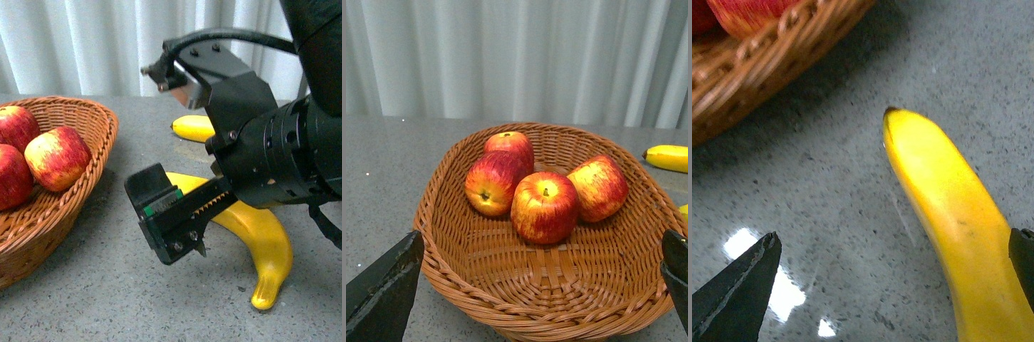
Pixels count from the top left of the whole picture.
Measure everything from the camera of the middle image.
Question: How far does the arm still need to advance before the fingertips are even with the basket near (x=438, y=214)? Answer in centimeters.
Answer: About 13.1 cm.

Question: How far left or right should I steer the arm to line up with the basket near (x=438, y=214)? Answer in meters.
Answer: 0.077 m left.

